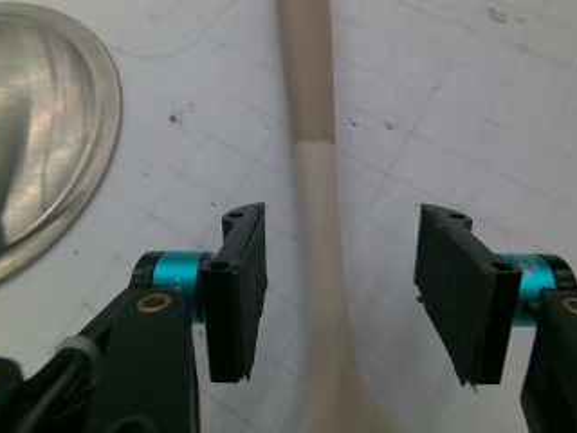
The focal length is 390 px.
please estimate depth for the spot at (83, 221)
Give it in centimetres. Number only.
15.6
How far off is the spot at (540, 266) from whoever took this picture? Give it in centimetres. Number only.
7.6
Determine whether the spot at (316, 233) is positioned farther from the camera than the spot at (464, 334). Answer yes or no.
yes
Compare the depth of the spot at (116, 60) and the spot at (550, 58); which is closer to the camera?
spot at (550, 58)
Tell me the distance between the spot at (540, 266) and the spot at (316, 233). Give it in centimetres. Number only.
7.8
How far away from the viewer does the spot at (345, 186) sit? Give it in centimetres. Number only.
14.7
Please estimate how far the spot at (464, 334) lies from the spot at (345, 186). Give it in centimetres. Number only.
8.0
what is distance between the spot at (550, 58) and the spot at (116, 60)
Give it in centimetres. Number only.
18.9
